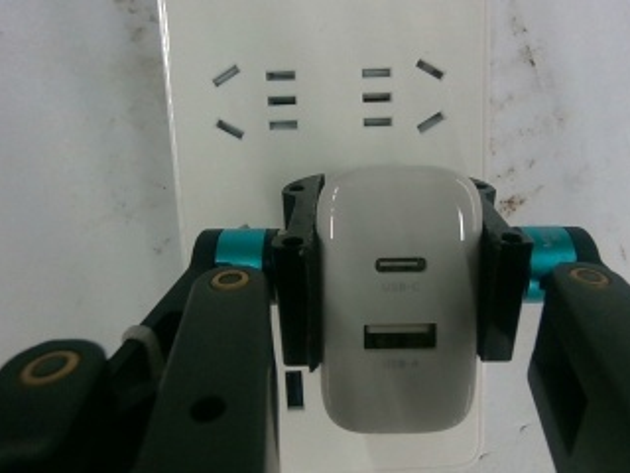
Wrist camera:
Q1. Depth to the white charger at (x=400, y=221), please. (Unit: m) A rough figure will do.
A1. 0.09 meters

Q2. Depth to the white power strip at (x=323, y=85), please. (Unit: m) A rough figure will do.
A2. 0.11 meters

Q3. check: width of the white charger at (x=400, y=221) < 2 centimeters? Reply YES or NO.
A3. NO

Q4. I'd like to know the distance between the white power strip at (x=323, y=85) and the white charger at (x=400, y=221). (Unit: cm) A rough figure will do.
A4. 5 centimeters

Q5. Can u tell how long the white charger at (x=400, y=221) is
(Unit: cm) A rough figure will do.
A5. 6 centimeters

